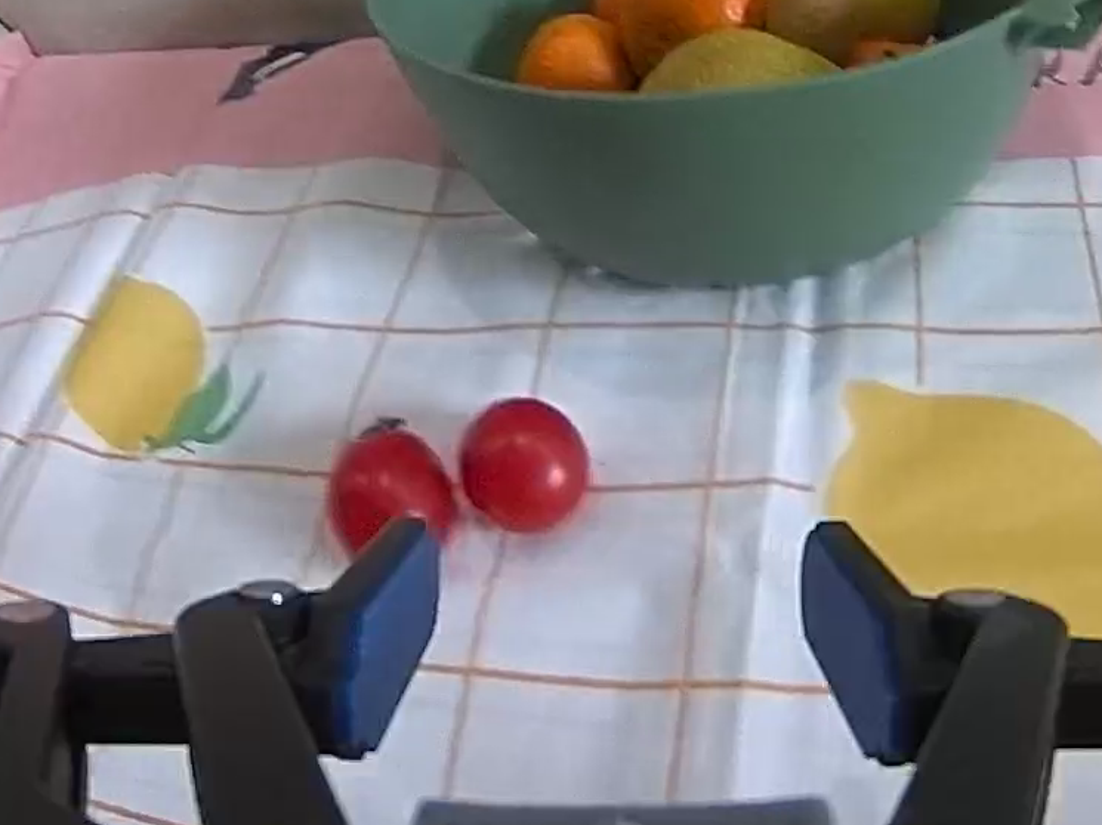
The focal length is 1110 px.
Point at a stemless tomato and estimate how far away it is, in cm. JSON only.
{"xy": [519, 457], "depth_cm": 24.4}
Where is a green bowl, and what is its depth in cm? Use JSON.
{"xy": [806, 176], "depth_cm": 24.3}
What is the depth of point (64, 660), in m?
0.08
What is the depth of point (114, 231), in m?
0.36
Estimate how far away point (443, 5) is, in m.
0.33
